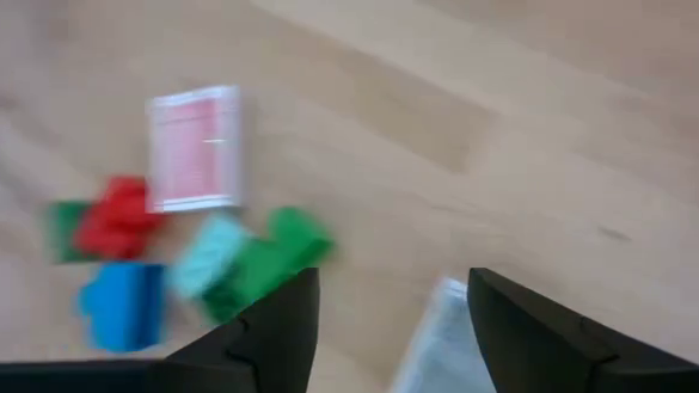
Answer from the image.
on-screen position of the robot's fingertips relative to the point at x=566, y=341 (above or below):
above
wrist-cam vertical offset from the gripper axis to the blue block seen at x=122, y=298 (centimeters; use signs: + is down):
9.6
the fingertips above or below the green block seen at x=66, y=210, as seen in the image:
below
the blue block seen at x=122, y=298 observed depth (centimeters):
27.7
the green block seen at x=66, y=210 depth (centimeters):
29.9
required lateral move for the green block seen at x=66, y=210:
left
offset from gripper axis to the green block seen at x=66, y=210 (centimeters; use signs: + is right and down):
[-23.9, 4.5]
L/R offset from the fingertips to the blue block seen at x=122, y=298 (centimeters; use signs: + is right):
-18.0
